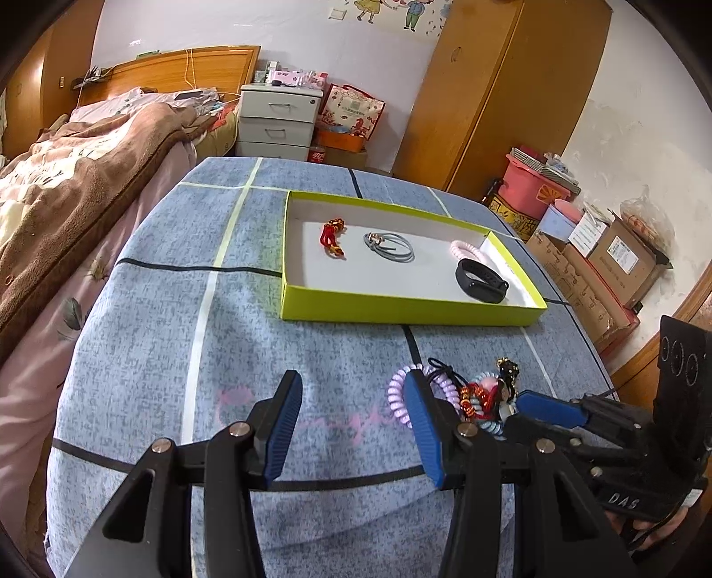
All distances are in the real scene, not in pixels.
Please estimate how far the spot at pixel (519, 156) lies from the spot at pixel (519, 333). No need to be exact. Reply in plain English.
The vector from the spot at pixel (519, 156) to the spot at pixel (519, 333) has a length of 1058 mm.

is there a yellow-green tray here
yes

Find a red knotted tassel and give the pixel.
(332, 238)

